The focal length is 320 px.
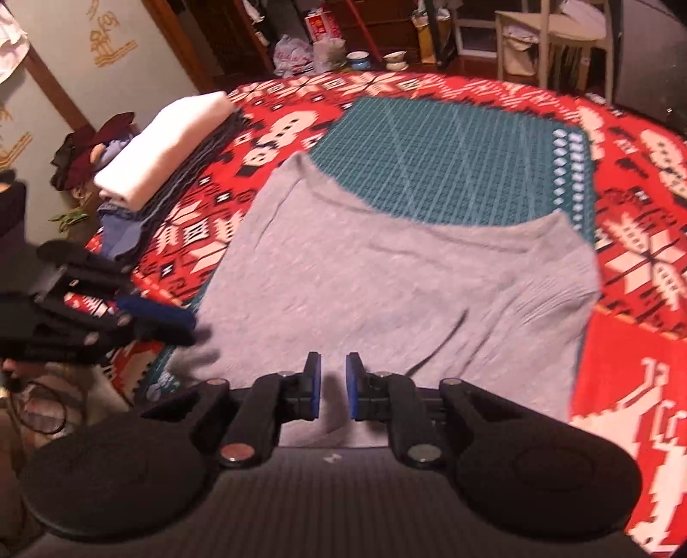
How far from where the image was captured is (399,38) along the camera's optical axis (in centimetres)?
136.8

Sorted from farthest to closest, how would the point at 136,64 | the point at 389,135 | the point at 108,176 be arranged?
the point at 136,64
the point at 108,176
the point at 389,135

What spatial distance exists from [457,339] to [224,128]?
420 mm

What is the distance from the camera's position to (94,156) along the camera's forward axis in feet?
3.106

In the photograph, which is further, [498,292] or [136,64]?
[136,64]

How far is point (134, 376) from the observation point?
24.9cm

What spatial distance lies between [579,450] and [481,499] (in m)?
0.026

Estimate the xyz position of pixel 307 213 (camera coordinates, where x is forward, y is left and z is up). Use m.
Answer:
(0.255, 0.019, 0.056)

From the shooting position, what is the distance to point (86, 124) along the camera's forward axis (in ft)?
3.472

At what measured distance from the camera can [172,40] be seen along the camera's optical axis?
49.03 inches

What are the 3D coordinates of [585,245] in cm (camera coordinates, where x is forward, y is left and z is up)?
(16.2, -17.1, 2.4)

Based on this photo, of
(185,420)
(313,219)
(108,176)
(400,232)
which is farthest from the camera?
(108,176)

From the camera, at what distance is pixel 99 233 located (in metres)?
0.428

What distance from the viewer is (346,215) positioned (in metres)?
0.246

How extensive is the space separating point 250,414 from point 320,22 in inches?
87.79

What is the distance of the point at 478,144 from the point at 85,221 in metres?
1.367

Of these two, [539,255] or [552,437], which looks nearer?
[552,437]

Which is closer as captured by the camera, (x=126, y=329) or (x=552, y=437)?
(x=552, y=437)

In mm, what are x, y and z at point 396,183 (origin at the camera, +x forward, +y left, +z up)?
(271, -59, 87)

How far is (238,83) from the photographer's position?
2.054 m

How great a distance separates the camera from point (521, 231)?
0.608ft

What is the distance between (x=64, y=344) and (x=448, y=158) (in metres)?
0.332

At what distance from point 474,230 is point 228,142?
37.3cm
